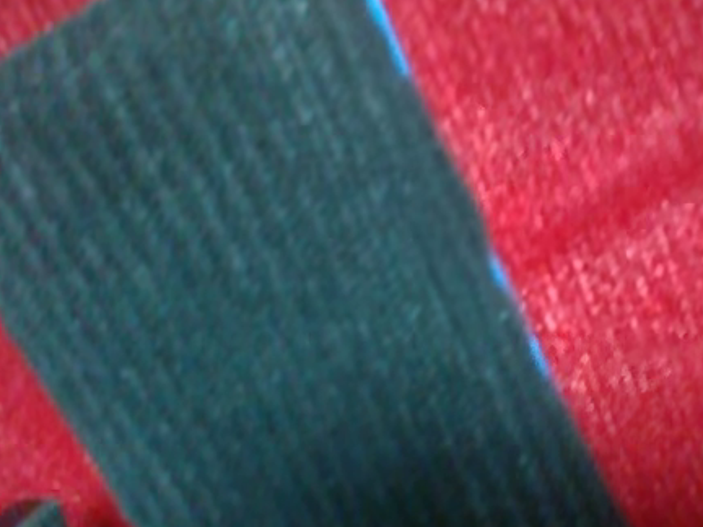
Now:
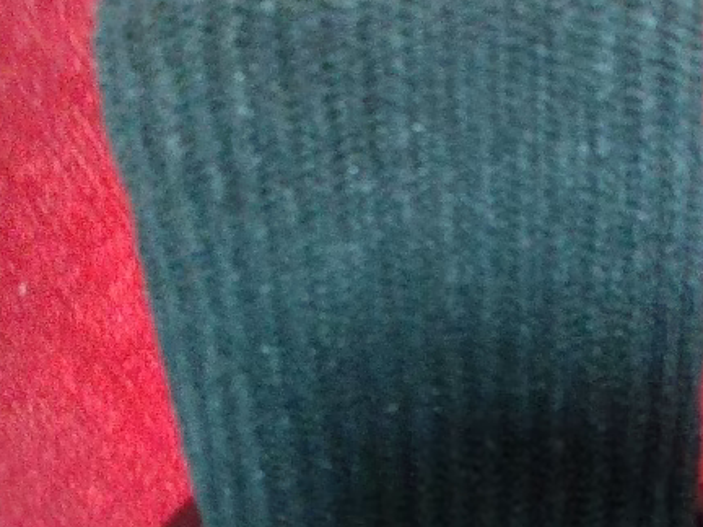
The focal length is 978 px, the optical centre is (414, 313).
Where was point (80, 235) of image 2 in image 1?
hidden
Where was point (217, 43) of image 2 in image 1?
moved
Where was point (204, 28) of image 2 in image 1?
moved
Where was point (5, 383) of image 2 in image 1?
out of view
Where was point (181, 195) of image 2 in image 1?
moved
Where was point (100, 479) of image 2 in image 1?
out of view
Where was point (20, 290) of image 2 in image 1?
out of view
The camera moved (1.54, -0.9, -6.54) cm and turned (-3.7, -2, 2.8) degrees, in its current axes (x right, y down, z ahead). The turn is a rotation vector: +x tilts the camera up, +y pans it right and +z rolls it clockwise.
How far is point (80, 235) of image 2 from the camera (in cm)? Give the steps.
Match in image 1: hidden, so can't triangulate
Estimated depth: about 19.5 cm
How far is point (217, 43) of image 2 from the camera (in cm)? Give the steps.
Match in image 1: it moved, so can't triangulate
Estimated depth: about 7.9 cm
